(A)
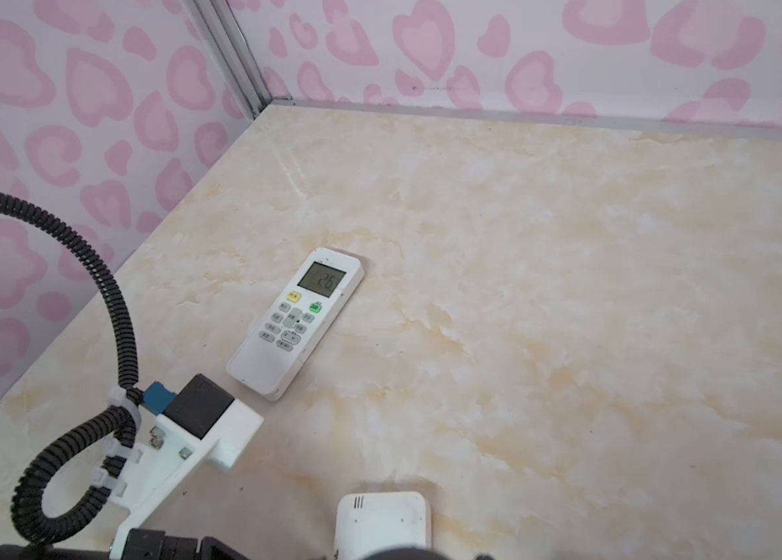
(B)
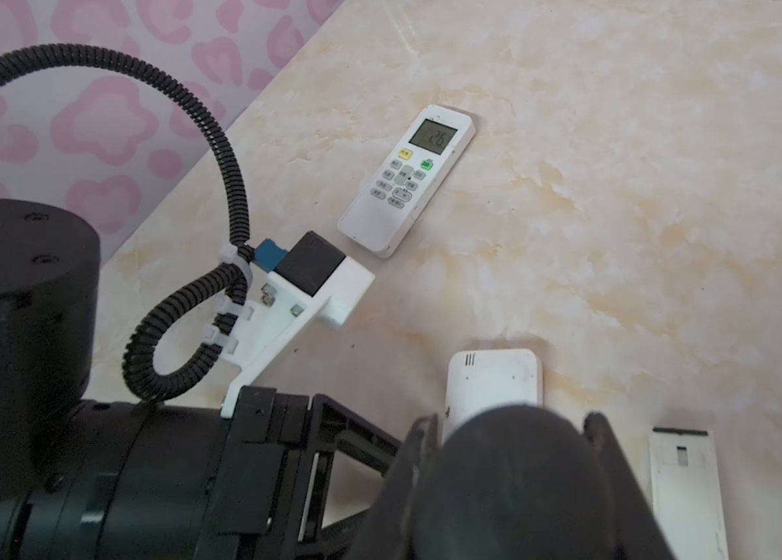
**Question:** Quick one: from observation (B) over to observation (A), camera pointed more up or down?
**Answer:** Up.

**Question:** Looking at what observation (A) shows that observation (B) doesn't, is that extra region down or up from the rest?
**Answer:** Up.

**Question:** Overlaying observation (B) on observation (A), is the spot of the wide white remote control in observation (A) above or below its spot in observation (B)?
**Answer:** Below.

